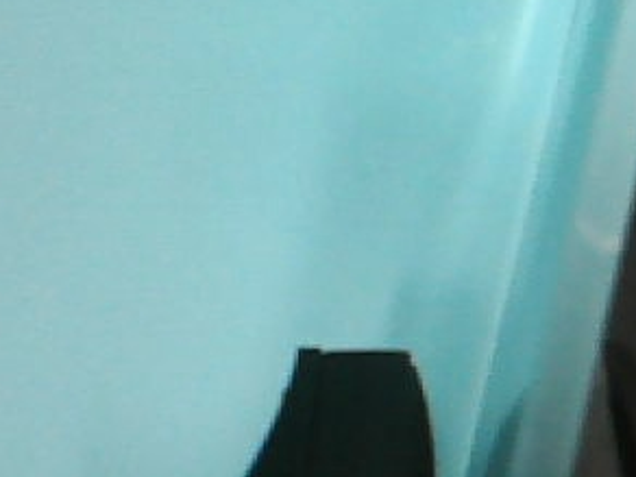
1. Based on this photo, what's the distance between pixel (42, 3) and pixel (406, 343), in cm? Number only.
8.6
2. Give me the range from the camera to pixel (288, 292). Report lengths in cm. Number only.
19.3
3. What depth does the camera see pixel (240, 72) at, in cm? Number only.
19.0
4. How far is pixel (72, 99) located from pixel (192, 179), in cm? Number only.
2.5
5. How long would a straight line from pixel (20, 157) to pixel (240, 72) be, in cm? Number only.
4.0
